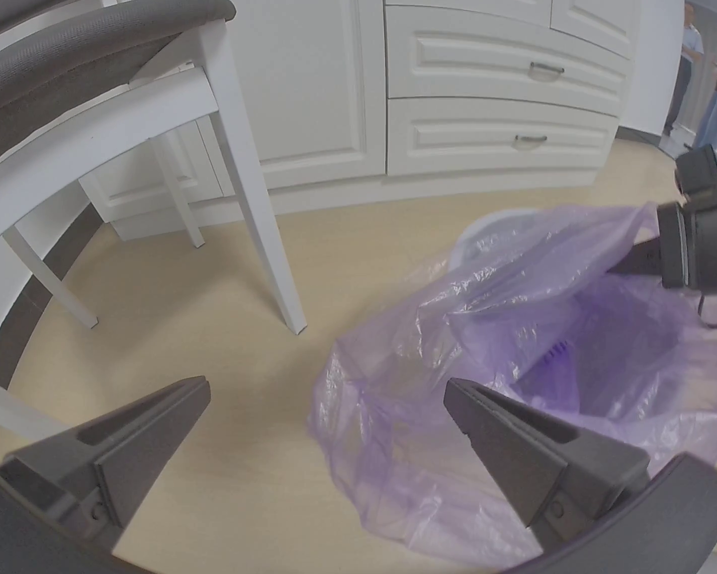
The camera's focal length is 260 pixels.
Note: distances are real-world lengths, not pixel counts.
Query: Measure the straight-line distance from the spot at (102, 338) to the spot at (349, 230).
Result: 61.1 cm
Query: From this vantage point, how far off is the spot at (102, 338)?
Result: 39.4 cm
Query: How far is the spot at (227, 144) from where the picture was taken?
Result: 18.2 cm
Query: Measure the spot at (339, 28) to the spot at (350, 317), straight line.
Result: 52.0 cm
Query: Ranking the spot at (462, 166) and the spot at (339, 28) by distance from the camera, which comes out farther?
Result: the spot at (462, 166)
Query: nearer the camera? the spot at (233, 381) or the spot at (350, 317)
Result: the spot at (233, 381)
